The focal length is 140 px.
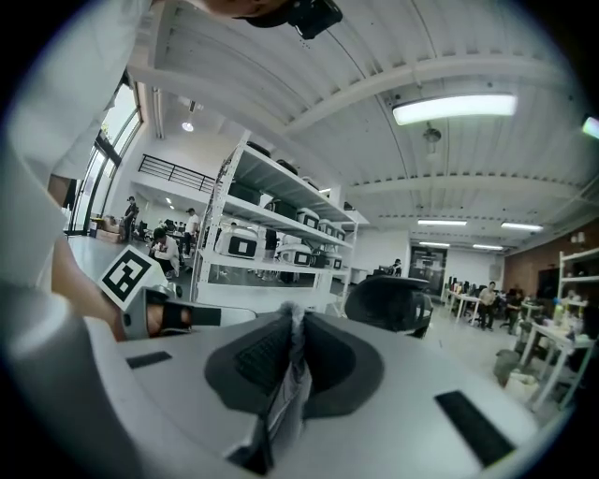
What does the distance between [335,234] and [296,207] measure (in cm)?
85.2

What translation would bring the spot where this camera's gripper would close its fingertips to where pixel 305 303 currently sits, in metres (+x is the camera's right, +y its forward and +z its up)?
(0.063, 1.463, -0.685)

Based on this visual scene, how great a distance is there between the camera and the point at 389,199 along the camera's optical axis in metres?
3.155

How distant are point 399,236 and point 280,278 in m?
4.299

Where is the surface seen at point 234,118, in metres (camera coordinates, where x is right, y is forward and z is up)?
(-0.875, 1.418, 1.616)

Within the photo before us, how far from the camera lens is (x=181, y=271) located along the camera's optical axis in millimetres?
2292

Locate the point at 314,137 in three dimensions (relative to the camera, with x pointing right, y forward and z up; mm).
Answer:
(204, 1892, 1599)

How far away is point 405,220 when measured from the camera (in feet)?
12.374

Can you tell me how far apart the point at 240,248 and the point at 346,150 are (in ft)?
7.233

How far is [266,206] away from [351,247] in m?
1.467

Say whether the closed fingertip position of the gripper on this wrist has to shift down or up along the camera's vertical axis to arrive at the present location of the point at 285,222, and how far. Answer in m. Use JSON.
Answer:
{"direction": "up", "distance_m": 0.217}

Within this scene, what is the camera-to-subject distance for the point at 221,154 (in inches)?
212.58

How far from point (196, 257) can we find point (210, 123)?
19.496ft

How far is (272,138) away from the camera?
1745mm

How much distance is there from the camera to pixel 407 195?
2.733 m

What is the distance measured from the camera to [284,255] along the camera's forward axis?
1.597 meters

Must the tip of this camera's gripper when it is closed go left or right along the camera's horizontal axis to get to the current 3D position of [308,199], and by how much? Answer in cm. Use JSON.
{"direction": "right", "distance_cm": 10.4}

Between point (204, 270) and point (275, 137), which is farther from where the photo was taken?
point (275, 137)

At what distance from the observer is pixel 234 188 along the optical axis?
3.416 ft

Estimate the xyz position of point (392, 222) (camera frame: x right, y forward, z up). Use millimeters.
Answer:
(2932, 4037, 587)

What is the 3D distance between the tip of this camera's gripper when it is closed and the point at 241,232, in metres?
1.137

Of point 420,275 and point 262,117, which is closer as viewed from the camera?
point 262,117

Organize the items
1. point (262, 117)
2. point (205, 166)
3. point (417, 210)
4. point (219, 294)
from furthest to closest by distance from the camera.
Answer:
point (205, 166) → point (417, 210) → point (262, 117) → point (219, 294)

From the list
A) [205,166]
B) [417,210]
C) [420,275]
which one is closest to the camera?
[417,210]

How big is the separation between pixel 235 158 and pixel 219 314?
3.522 ft

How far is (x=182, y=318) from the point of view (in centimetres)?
11.4

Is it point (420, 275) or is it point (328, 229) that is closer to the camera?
point (328, 229)
